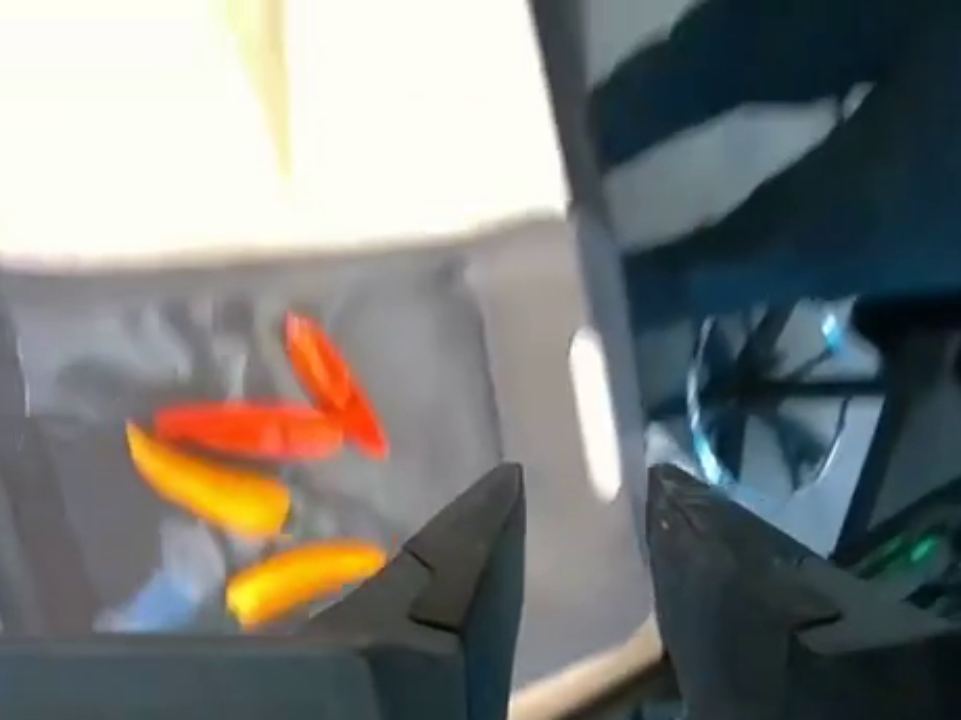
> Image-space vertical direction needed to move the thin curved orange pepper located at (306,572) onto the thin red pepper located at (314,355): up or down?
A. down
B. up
B
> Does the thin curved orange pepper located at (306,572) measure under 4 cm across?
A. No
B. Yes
B
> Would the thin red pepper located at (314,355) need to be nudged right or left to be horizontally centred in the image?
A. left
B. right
B
